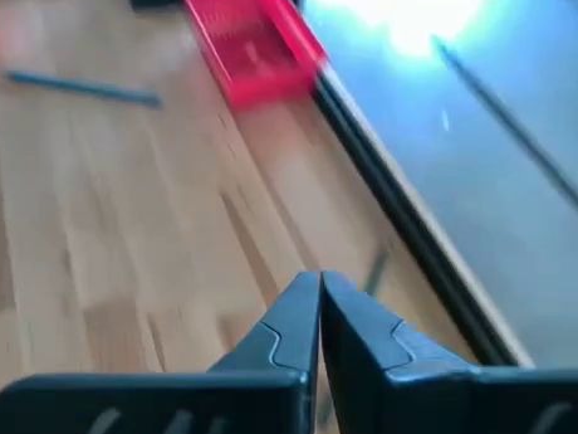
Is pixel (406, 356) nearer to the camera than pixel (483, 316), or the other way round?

Pixel (406, 356)

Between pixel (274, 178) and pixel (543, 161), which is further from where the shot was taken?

Pixel (543, 161)

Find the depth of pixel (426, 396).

45 mm

